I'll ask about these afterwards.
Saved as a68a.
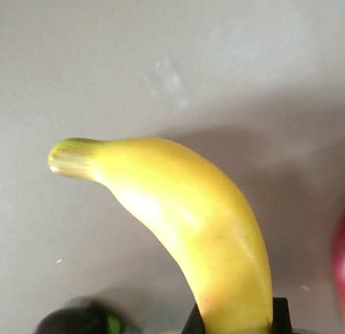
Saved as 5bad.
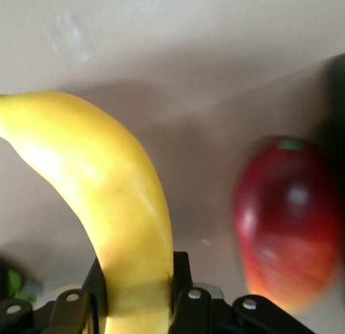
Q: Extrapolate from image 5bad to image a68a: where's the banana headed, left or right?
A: right
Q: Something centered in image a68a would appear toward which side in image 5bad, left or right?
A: left
